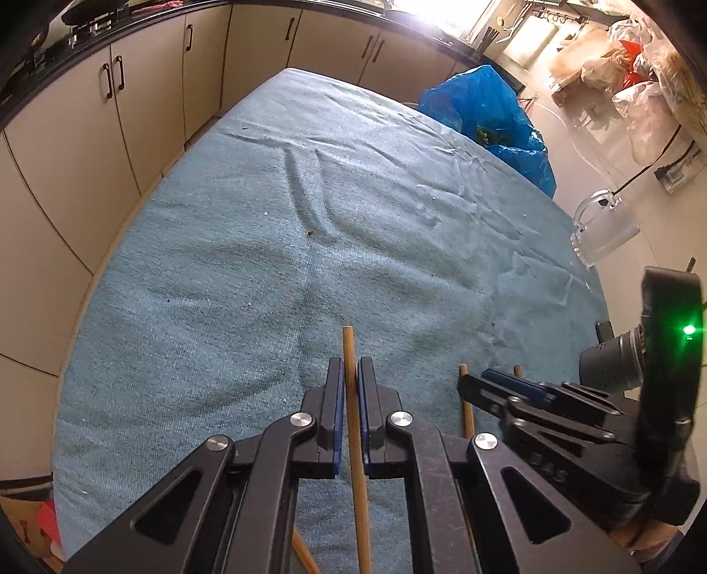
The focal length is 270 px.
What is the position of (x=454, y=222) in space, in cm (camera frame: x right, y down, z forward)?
(10.6, -7.6, 26.0)

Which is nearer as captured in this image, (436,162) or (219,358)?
(219,358)

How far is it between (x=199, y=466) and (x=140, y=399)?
98 mm

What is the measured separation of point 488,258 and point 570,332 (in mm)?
174

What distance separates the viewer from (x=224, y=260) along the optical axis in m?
0.163

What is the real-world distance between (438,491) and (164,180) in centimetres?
25.0

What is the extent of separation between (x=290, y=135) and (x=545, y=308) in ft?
1.129

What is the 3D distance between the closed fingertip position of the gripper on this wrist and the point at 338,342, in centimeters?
3.8

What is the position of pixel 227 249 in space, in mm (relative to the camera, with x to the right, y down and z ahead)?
(-83, -31, 166)

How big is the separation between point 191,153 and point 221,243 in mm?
108

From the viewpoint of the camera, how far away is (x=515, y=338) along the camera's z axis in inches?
8.89

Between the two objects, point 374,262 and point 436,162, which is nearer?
point 374,262

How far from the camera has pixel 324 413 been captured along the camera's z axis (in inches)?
3.21

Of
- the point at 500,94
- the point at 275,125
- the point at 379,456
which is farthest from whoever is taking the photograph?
the point at 500,94

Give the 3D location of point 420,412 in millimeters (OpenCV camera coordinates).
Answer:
(47, 78, 167)

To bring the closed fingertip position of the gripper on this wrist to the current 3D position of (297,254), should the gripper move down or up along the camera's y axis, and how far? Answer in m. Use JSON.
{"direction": "up", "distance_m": 0.063}

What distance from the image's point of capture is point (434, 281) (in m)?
0.216

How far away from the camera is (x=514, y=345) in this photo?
0.222 metres

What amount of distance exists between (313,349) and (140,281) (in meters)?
0.122

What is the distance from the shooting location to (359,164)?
0.812 ft

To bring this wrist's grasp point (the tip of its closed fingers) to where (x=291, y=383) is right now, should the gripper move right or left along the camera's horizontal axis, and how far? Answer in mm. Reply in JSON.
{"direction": "left", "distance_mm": 34}

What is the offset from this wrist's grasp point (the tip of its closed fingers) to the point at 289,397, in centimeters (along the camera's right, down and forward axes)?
(-3.5, 2.3, 1.4)

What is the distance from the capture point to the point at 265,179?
7.92 inches

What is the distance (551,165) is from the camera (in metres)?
0.681

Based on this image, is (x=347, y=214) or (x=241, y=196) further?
(x=347, y=214)

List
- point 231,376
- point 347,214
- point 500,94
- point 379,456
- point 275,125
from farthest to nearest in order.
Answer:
point 500,94, point 275,125, point 347,214, point 231,376, point 379,456

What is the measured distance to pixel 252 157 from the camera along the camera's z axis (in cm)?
20.7
